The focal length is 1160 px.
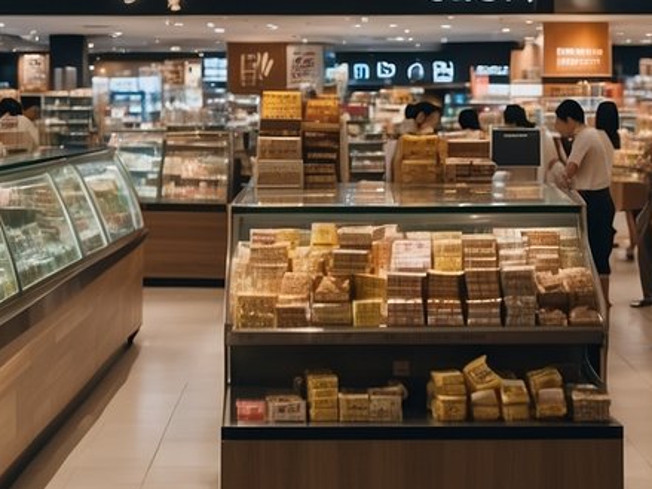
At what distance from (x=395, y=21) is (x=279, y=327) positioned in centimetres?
1299

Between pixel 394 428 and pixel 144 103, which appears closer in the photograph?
pixel 394 428

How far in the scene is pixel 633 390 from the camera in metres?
6.95

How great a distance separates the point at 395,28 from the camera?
754 inches

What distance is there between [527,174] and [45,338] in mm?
5503

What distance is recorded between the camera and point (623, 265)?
513 inches

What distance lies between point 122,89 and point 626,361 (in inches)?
715

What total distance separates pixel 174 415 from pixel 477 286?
292 cm

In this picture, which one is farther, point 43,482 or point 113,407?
point 113,407

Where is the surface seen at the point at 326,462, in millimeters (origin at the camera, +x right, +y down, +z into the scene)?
(-4, 646, 3540)

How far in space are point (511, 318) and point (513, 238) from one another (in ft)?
1.29

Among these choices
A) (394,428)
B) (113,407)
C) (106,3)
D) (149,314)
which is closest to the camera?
(394,428)

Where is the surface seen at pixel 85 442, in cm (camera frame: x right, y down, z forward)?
(-119, 96, 575)

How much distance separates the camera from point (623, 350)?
26.5 feet

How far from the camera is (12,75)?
28666 millimetres

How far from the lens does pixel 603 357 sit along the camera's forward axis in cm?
376

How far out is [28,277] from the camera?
5.37m

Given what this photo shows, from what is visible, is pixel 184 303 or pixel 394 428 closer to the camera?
pixel 394 428

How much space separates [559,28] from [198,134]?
18.0 ft

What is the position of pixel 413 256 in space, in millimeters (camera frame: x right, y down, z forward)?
(288, 35, 3890)

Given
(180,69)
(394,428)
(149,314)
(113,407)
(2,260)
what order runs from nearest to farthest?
(394,428), (2,260), (113,407), (149,314), (180,69)

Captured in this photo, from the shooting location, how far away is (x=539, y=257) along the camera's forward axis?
12.9 feet

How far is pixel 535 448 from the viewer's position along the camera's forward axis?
11.6ft
